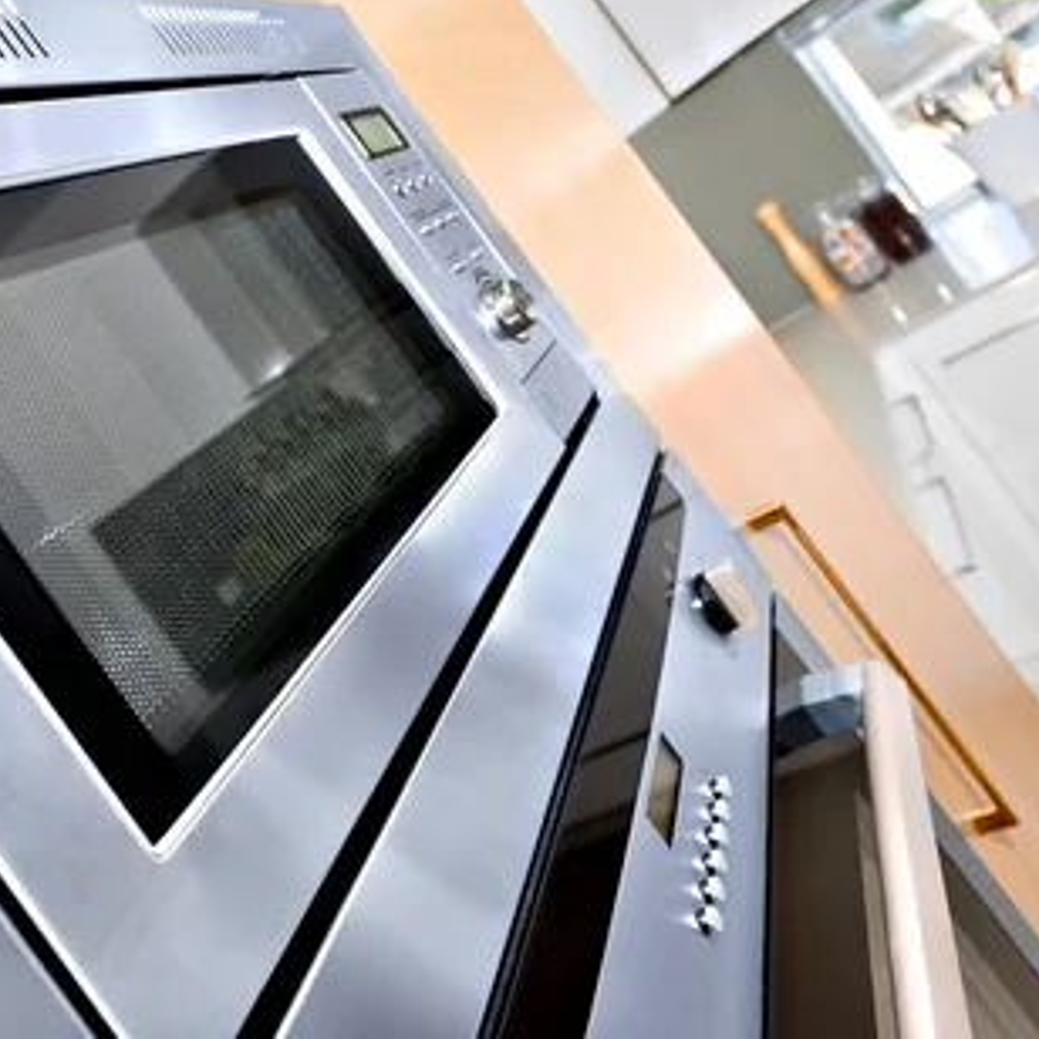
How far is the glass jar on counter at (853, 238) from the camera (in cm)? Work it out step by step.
Edge pixels: (820, 205), (872, 284)
Physical span ≈ 21.4 cm
Apparent span = √((872 − 820)² + (284 − 205)²) = 95 px
Focal length ≈ 1420 px
Depth = focal length × physical span ÷ apparent span = 1420 × 21.4 ÷ 95 = 319.9 cm
